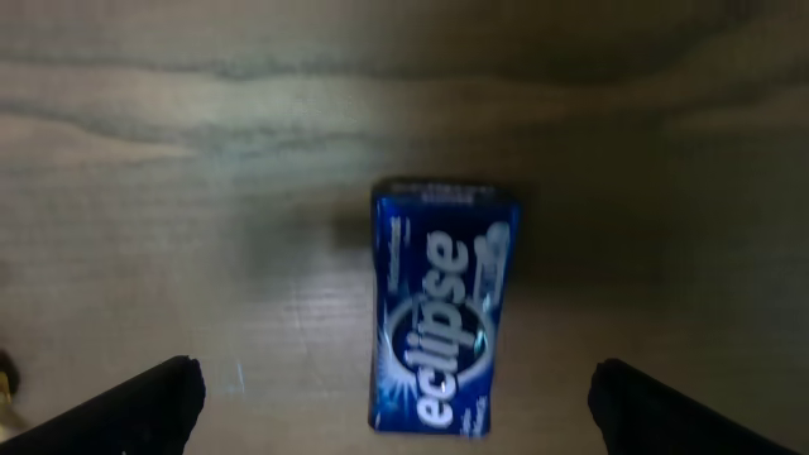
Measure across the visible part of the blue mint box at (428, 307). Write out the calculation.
Physical size: about 3.3 cm
Edges: (376, 304), (499, 311)
Size in pixels = sqrt((499 - 376)^2 + (311 - 304)^2) = 123 px
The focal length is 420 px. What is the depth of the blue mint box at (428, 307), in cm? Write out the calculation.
Distance from the camera = focal length * physical size / size in pixels = 420 * 3.3 / 123 = 11.3 cm
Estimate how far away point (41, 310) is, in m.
0.14
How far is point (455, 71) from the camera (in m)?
0.11
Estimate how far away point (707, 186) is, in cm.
12.4
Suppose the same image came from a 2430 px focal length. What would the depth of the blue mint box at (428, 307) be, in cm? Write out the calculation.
Distance from the camera = focal length * physical size / size in pixels = 2430 * 3.3 / 123 = 65.2 cm
